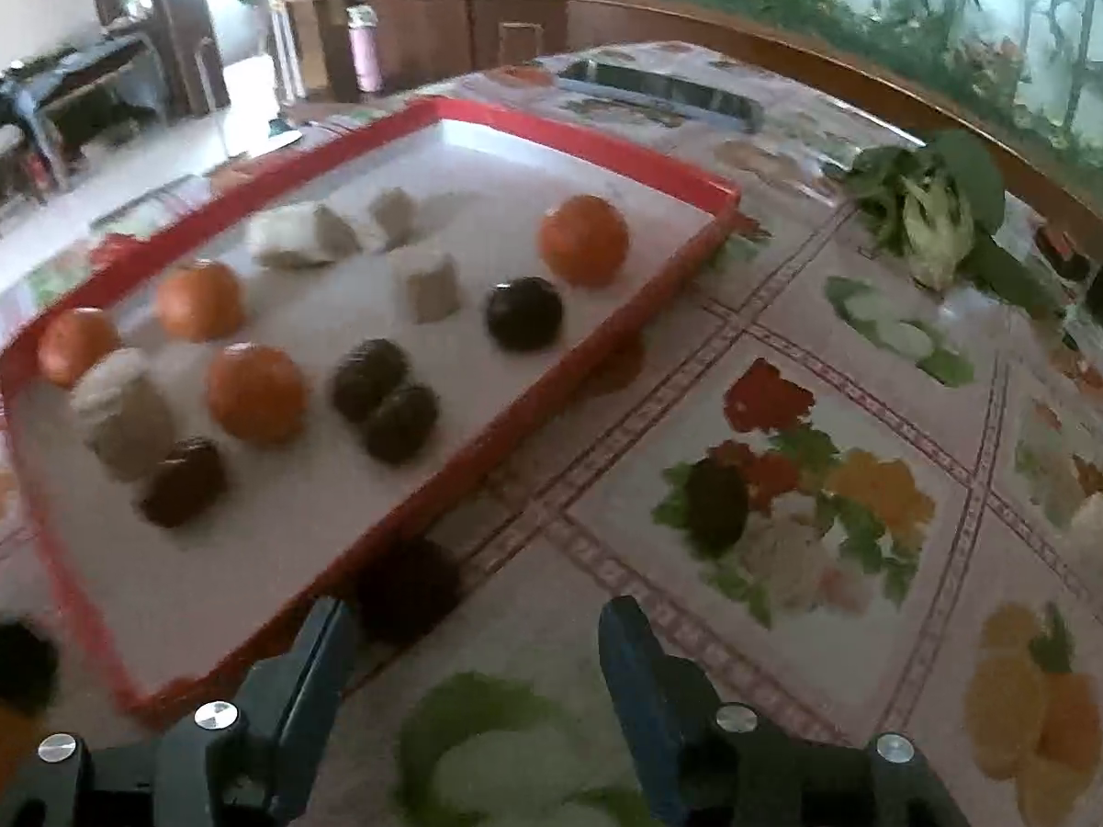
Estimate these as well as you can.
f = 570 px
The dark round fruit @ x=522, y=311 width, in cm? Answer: 2.6
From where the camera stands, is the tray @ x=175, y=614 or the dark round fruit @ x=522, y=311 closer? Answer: tray
